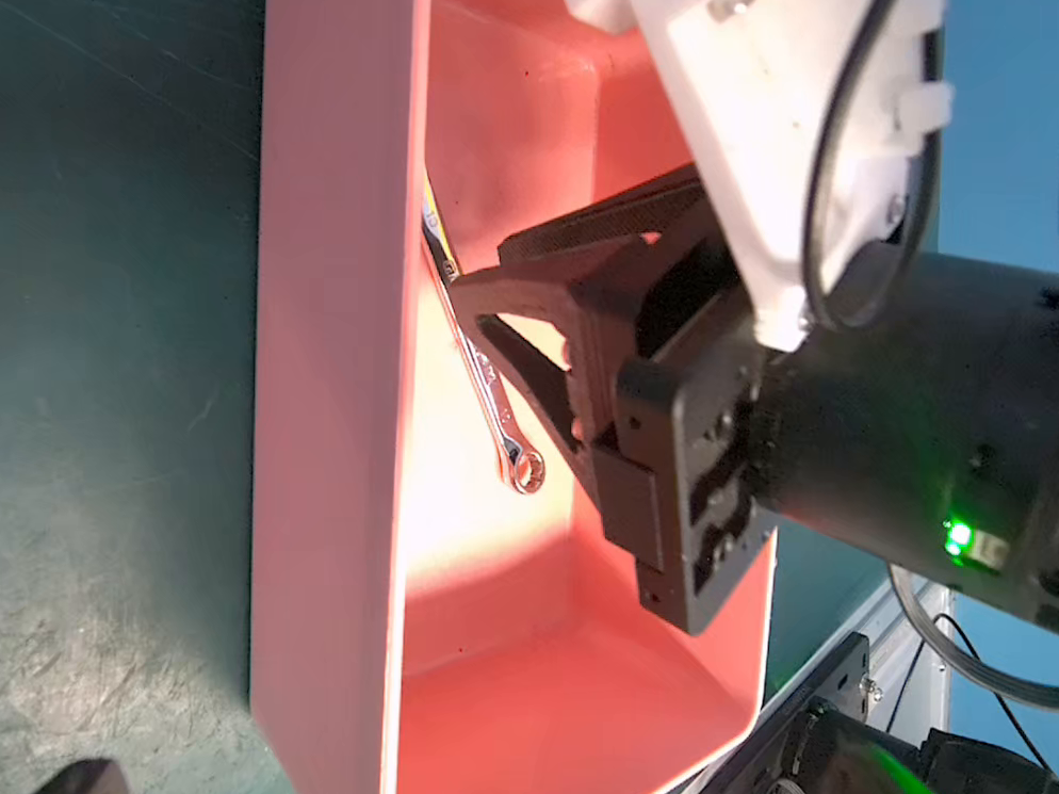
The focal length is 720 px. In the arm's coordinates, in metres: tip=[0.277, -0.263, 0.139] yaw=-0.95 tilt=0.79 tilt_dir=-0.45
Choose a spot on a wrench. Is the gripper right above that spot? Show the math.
Wrench: pixel (519, 456)
Where the gripper would land: (169, 489)
Error right in the image ~ 0.123 m
Error up in the image ~ -0.015 m (as if seen from straight overhead; perspective puts the point's pixel above the landing spot)
Image right, in the arm's axes = (cos(yaw), sin(yaw)) = (cos(-0.95), sin(-0.95)) = (0.582, -0.813)
Image up, in the arm's axes = (-sin(yaw), cos(yaw)) = (0.813, 0.582)
Move = error right * image right + error up * image up = 0.123 * (0.582, -0.813) + (-0.015) * (0.813, 0.582) = (0.059, -0.109) m
New position = tip + move = (0.277, -0.263) + (0.059, -0.109) = (0.336, -0.372) m
Distance to move = sqrt(0.059**2 + (-0.109)**2) = 0.124 m
Lined up (within 0.02 m)? 0.124 >= 0.02, so no
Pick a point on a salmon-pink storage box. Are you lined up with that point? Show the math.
Salmon-pink storage box: pixel (484, 706)
Where the gripper would land: (169, 489)
Error right in the image ~ 0.085 m
Error up in the image ~ -0.082 m
Image right, in the arm's axes = (cos(yaw), sin(yaw)) = (cos(-0.95), sin(-0.95)) = (0.582, -0.813)
Image up, in the arm's axes = (-sin(yaw), cos(yaw)) = (0.813, 0.582)
Move = error right * image right + error up * image up = 0.085 * (0.582, -0.813) + (-0.082) * (0.813, 0.582) = (-0.017, -0.117) m
New position = tip + move = (0.277, -0.263) + (-0.017, -0.117) = (0.260, -0.380) m
Distance to move = sqrt((-0.017)**2 + (-0.117)**2) = 0.118 m
Lined up (within 0.02 m)? 0.118 >= 0.02, so no
